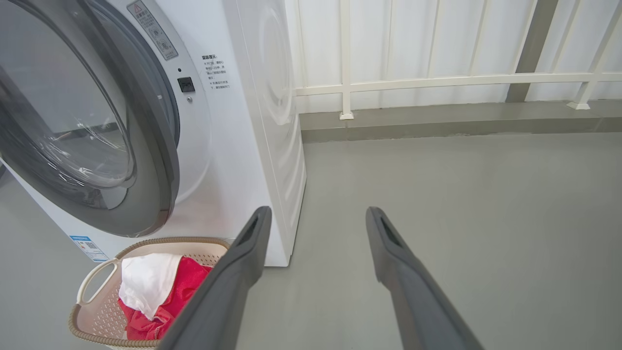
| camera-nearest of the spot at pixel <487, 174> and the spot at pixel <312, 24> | spot at pixel <487, 174> |
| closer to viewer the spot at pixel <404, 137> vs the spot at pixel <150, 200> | spot at pixel <150, 200> |
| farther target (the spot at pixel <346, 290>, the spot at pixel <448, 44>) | spot at pixel <448, 44> |
